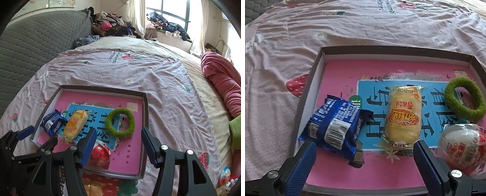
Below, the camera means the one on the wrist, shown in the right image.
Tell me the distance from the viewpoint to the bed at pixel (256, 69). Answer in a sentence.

In camera coordinates, the bed at pixel (256, 69) has a depth of 28 cm.

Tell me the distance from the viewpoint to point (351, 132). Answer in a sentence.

In camera coordinates, point (351, 132) has a depth of 17 cm.

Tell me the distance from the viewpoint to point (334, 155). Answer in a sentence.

In camera coordinates, point (334, 155) has a depth of 17 cm.

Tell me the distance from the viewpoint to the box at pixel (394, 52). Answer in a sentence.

In camera coordinates, the box at pixel (394, 52) has a depth of 27 cm.

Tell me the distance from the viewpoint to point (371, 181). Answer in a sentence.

In camera coordinates, point (371, 181) has a depth of 16 cm.

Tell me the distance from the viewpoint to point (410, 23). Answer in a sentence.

In camera coordinates, point (410, 23) has a depth of 36 cm.

